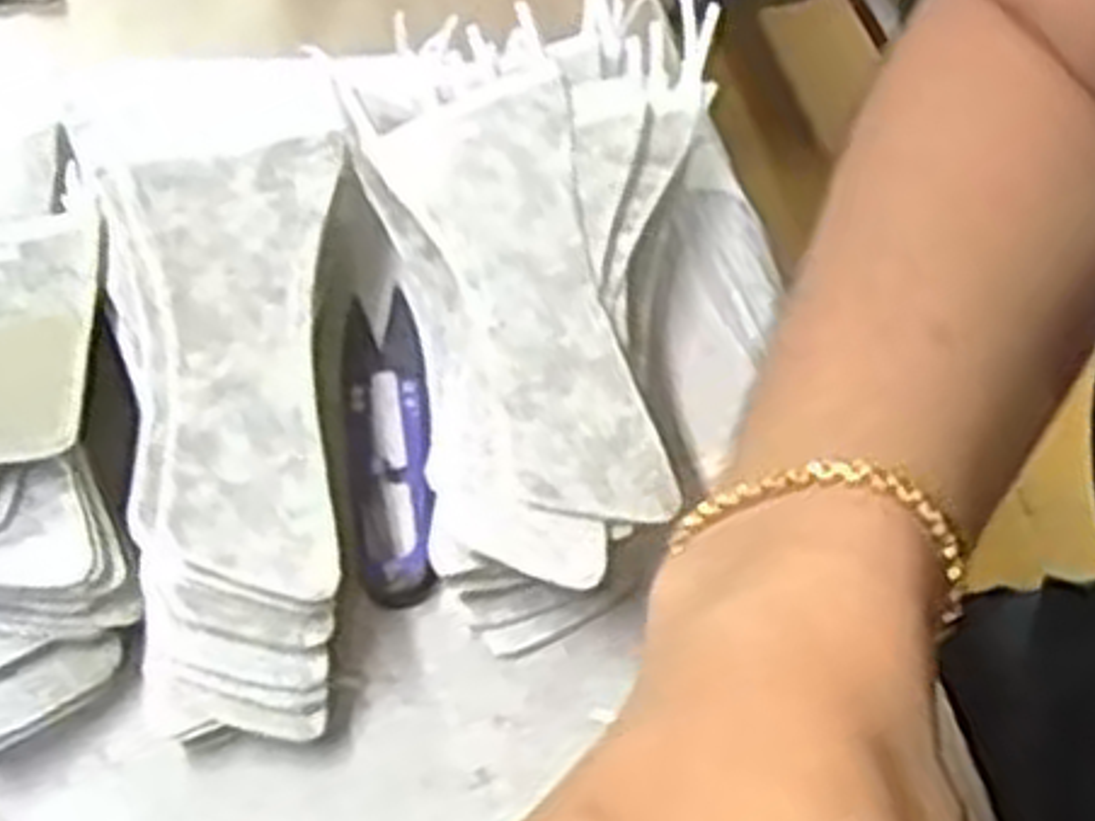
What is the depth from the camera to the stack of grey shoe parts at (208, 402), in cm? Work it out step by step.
Edge pixels: (203, 68), (203, 740)
Actual span across the line of sight ≈ 17.6 cm
Span in pixels = 740 - 68 = 672 px
Focal length ≈ 1700 px
Distance from the camera = focal length * actual span / span in pixels = 1700 * 17.6 / 672 = 44.5 cm
